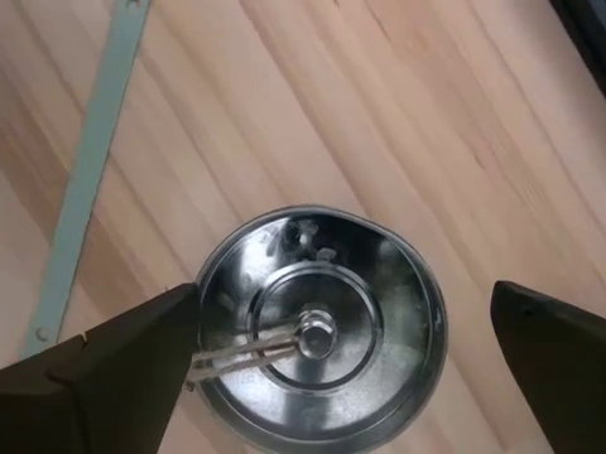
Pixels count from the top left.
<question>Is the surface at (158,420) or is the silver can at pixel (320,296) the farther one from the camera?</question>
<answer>The silver can at pixel (320,296) is deeper.</answer>
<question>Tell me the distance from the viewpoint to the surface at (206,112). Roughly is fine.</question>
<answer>It's roughly 21 cm from the lens.</answer>
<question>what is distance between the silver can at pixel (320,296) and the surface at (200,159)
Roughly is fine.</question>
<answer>My estimate is 12 cm.</answer>
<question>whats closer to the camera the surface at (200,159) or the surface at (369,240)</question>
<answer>The closer one is the surface at (369,240).</answer>
